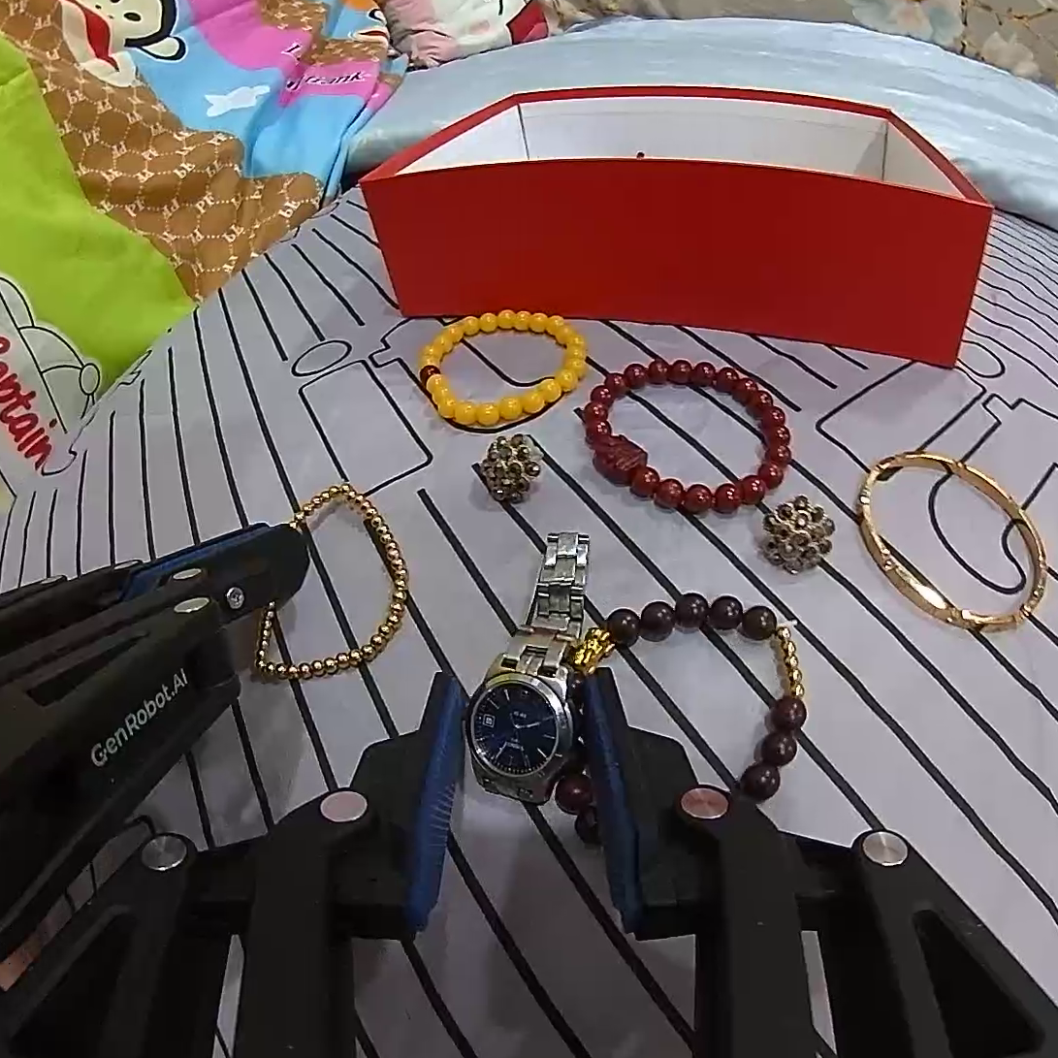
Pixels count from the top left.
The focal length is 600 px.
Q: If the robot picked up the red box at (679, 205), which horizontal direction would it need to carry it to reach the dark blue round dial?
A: Left.
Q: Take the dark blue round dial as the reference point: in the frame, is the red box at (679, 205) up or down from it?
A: Up.
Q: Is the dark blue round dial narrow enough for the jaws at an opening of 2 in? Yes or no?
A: Yes.
